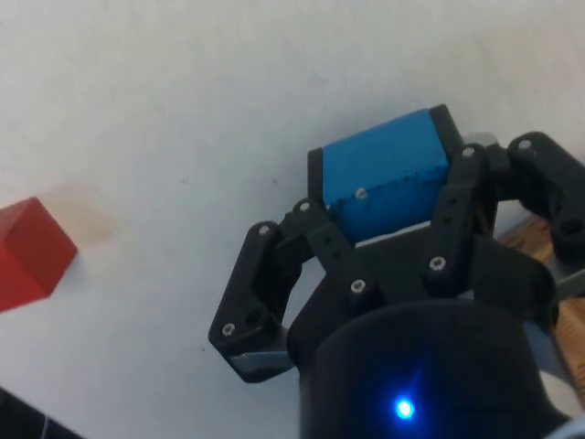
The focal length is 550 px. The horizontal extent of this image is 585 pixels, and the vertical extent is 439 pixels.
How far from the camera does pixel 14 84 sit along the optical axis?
1.061 feet

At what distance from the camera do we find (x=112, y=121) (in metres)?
0.33

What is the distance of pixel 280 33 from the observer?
299mm

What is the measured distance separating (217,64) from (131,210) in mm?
120

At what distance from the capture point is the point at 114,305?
0.42 meters

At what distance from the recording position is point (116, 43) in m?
0.31

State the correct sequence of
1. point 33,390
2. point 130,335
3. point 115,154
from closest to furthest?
point 115,154
point 130,335
point 33,390

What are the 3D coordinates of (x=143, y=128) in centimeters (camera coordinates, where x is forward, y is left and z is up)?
(33.6, 9.1, 6.1)

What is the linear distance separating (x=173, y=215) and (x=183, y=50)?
0.11m

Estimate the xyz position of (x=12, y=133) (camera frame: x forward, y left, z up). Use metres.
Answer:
(0.342, 0.172, 0.058)

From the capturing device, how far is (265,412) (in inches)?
19.19

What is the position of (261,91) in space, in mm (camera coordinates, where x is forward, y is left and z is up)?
(318, 19, 79)

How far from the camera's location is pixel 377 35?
0.974 feet

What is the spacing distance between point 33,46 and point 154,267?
162mm

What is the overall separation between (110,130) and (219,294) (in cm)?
14.1

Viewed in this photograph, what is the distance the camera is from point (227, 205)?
36.4cm

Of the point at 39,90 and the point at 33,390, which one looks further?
the point at 33,390

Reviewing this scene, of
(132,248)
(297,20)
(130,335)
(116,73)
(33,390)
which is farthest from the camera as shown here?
(33,390)

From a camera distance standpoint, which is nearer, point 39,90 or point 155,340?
point 39,90

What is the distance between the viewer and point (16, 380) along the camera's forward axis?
1.577ft

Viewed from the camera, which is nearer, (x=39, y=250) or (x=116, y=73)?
(x=116, y=73)

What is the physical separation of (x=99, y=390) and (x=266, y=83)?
31.5cm

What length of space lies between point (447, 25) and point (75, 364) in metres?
0.38
